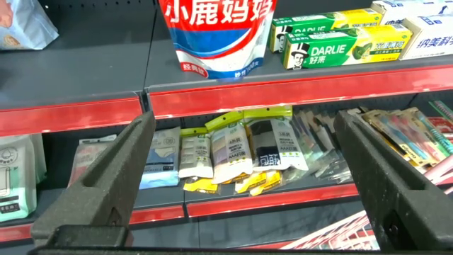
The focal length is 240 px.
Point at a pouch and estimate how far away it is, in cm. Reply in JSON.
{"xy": [216, 35], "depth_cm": 28.2}
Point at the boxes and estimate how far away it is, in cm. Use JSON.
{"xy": [333, 42], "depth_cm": 33.2}
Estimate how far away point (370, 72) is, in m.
0.362
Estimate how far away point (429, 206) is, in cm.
7.2
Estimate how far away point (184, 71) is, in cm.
34.7
